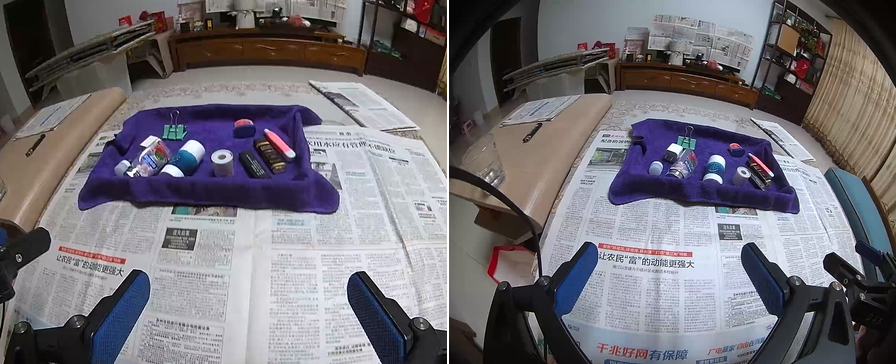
Checking the purple towel near (207, 186) against the surface at (279, 312), the farther from the camera turns out to be the purple towel near (207, 186).
The depth at the dark gold-printed stick near (269, 155) is 0.345 m.
The depth of the surface at (114, 147) is 0.383 m.
The distance from the surface at (279, 312) to the dark gold-printed stick near (269, 155) is 0.225 m.
